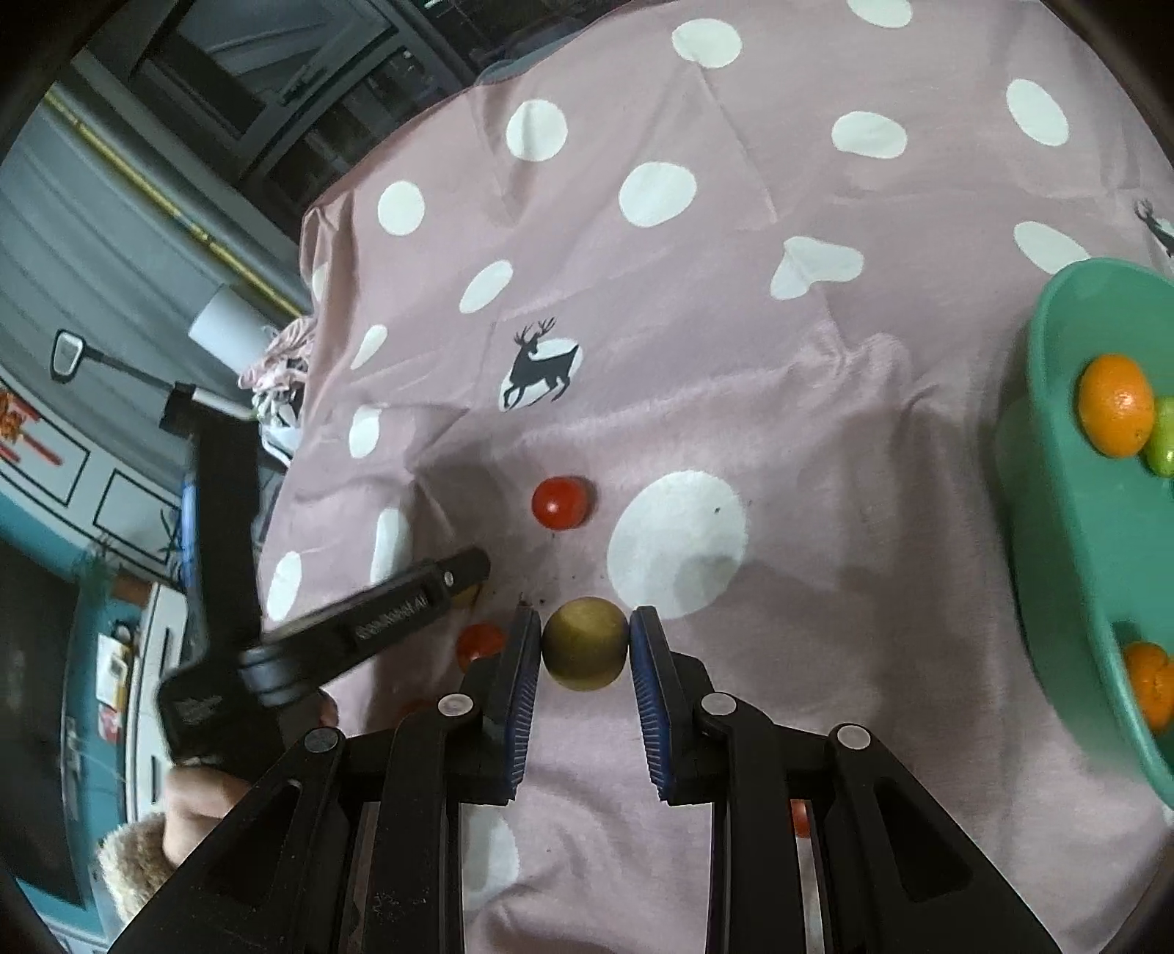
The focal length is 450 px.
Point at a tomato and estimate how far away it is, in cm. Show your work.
Position in the image: (560, 505)
Edges: (531, 503), (591, 503)
Apparent size = 591 − 531 = 60 px
Actual size ≈ 3.0 cm
Distance = focal length × actual size / apparent size = 450 × 3.0 / 60 = 22.5 cm
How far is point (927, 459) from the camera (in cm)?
13.1
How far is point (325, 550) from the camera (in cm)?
34.3
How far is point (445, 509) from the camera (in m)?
0.271
